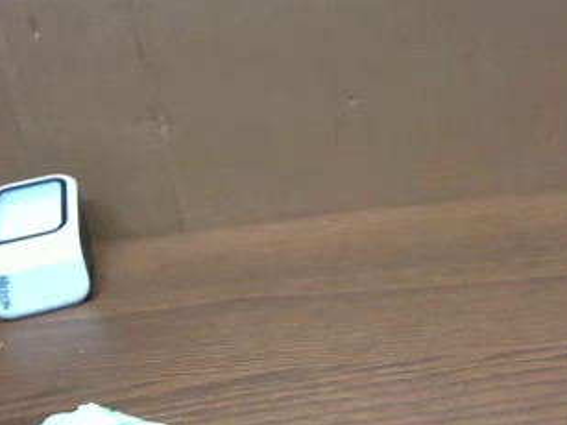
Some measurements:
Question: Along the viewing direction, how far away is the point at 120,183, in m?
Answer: 0.643 metres.

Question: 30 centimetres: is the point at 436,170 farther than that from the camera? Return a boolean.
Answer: True

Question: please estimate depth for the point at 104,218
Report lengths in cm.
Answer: 66.3 centimetres.

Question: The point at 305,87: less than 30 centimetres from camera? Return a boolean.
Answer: False

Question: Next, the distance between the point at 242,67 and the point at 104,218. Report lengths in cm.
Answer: 22.9 centimetres.

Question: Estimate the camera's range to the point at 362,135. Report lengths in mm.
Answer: 604 millimetres.

